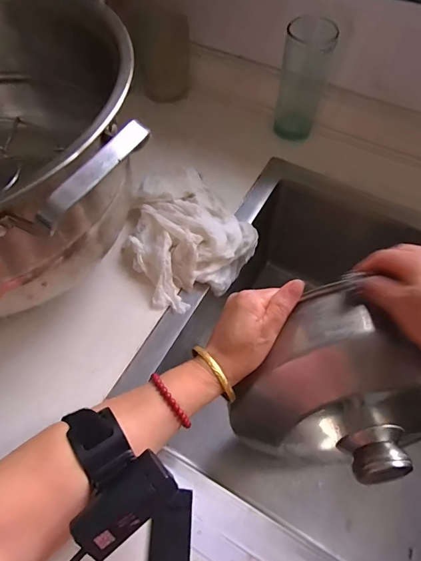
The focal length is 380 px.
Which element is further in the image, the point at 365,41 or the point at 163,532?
the point at 365,41

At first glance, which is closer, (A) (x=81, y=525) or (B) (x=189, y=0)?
(A) (x=81, y=525)

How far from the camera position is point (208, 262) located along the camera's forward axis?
408 mm

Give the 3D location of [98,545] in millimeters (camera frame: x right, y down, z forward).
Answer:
(-73, 172, 244)

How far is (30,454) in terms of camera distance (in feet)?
0.896

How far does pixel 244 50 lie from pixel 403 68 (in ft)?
0.963

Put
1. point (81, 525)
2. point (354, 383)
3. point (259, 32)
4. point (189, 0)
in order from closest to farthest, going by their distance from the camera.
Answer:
point (81, 525) < point (354, 383) < point (189, 0) < point (259, 32)

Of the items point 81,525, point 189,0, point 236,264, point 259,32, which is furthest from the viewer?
point 259,32

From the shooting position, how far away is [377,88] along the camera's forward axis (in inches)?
19.81

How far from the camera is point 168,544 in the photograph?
293 millimetres

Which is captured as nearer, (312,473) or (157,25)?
(312,473)

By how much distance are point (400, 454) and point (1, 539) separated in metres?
0.327

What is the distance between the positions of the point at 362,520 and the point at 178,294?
1.213 feet

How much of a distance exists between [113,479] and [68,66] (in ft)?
1.524

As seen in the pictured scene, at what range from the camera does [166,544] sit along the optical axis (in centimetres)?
29.3

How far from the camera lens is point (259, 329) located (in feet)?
1.076

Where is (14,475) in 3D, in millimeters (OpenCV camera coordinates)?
(-135, 135, 260)

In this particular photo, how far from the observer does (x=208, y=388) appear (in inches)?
12.71

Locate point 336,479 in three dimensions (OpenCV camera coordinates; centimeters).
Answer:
(16.3, 25.8, 48.7)

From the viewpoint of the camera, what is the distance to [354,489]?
0.483 meters

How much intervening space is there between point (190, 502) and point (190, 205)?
30.0 cm

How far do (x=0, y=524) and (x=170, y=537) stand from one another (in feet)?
0.413

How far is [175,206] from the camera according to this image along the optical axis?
439 mm
